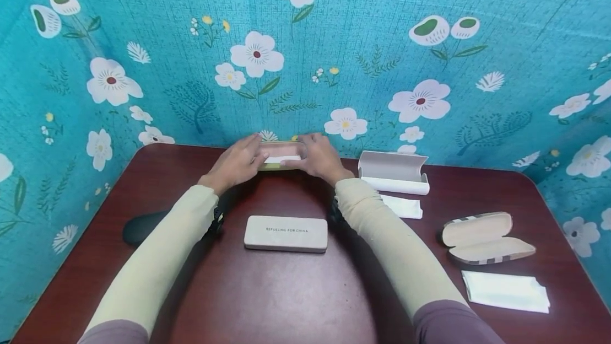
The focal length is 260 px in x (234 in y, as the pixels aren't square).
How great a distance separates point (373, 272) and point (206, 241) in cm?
33.0

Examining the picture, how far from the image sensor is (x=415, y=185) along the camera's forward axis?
1.958 ft

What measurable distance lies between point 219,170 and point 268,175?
156 mm

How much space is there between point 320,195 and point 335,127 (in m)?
0.177

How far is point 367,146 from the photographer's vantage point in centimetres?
63.3

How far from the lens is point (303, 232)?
1.678 feet

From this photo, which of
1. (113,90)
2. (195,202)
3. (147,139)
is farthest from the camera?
(147,139)

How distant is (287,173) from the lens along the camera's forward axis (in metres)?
0.625

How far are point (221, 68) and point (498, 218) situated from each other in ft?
2.093

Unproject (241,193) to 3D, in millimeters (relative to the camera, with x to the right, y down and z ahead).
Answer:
(-145, 53, 586)

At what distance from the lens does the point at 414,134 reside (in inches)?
23.33

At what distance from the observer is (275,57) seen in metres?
0.449

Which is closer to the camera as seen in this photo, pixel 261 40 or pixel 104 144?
pixel 261 40

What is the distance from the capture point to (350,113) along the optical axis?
0.556 m

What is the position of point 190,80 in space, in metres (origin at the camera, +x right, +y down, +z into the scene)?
(-0.223, -0.197, 0.495)

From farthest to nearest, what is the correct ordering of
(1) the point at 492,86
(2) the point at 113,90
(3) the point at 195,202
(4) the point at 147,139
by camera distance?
(4) the point at 147,139
(2) the point at 113,90
(1) the point at 492,86
(3) the point at 195,202

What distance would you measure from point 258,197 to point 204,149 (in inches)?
10.17

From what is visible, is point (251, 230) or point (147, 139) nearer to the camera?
point (251, 230)

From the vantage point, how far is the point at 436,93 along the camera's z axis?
0.491 metres

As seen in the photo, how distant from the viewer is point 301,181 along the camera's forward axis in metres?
0.624

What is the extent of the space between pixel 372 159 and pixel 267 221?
0.308 m

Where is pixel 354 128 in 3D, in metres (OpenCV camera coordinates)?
(0.110, -0.110, 0.589)

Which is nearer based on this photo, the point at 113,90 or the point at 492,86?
the point at 492,86
